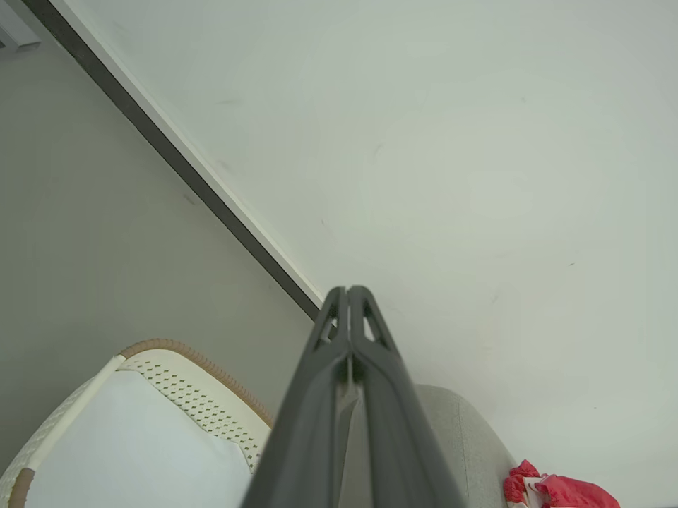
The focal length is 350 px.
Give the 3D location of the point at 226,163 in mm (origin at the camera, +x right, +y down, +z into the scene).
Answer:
(-223, -181, 689)

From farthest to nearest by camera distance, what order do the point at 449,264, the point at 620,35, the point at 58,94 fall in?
the point at 449,264
the point at 58,94
the point at 620,35

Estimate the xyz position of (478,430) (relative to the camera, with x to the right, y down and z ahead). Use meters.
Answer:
(0.261, 0.329, 0.618)

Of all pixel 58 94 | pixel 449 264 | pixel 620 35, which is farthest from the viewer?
pixel 449 264

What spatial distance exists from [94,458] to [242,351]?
0.321m

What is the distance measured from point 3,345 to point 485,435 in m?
0.747

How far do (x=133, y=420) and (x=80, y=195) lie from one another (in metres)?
0.351

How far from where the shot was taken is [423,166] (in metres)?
0.632

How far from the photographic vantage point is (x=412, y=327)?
0.873 metres

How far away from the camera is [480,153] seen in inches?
23.73

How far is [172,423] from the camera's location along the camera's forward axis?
45.7 cm

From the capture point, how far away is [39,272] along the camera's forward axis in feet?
1.446

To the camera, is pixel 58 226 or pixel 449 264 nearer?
pixel 58 226

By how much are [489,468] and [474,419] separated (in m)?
0.087

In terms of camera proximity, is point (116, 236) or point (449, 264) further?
point (449, 264)

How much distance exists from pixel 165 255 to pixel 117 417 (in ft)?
0.960

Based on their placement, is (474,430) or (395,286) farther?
(395,286)

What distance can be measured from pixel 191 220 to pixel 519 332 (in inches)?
31.35

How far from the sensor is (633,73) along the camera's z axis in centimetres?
49.8

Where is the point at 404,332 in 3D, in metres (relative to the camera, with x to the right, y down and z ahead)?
(0.172, 0.206, 0.888)

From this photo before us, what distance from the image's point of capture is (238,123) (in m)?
0.638

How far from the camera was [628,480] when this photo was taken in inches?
42.60

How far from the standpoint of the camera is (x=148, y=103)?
0.632 m
